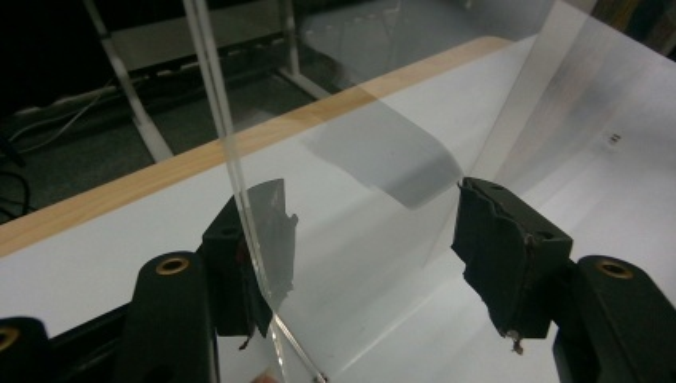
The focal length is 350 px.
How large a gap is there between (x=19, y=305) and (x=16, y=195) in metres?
1.419

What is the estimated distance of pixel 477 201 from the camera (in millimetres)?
95

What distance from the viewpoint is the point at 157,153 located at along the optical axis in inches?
53.19

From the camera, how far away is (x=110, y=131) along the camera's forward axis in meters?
1.527

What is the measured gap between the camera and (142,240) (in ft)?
0.782

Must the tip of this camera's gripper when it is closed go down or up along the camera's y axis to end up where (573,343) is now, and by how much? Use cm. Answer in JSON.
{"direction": "down", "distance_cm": 2.8}

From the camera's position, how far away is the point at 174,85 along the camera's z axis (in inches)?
72.19

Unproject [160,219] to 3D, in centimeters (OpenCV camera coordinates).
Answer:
(-13.0, 2.0, 25.2)

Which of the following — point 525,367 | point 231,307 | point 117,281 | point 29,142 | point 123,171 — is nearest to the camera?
point 231,307

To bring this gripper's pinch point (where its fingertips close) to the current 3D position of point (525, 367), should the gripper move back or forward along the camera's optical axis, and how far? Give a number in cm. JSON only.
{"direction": "forward", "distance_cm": 5.9}

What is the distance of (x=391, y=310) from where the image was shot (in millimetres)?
192

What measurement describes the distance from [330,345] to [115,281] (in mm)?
141

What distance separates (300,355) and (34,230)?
24.2cm

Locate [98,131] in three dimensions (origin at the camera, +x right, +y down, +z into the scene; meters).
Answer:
(-1.069, -0.268, 1.529)

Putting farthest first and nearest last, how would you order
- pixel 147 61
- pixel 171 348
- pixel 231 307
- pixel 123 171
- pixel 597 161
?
pixel 147 61, pixel 123 171, pixel 597 161, pixel 231 307, pixel 171 348

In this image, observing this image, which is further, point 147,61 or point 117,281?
point 147,61

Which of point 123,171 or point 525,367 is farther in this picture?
point 123,171

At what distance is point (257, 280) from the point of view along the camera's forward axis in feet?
0.278

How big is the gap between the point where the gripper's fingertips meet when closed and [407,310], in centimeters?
10.9

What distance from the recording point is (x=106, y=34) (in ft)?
4.180

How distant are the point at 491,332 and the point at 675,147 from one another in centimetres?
27.0

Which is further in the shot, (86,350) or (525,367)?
(525,367)

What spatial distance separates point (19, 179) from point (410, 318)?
166.5 centimetres

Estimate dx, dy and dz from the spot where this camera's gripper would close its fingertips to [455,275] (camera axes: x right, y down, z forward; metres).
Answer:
(0.061, 0.049, 0.099)

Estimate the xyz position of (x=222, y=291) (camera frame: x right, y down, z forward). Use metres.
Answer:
(-0.026, 0.022, 0.077)

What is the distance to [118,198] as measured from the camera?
29.4 centimetres

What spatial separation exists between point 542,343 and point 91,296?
25.7 centimetres
